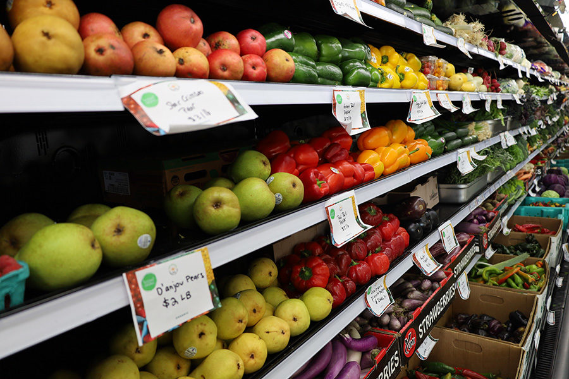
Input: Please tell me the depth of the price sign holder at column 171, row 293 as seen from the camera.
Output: Roughly 0.638 m
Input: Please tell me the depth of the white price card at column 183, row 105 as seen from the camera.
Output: Roughly 0.622 m
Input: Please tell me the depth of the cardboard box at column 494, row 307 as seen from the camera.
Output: Roughly 1.925 m
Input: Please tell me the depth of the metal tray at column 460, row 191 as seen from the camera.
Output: Roughly 1.839 m
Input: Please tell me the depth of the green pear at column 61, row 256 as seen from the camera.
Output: Roughly 0.559 m
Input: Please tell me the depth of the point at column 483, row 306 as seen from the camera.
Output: Roughly 1.943 m
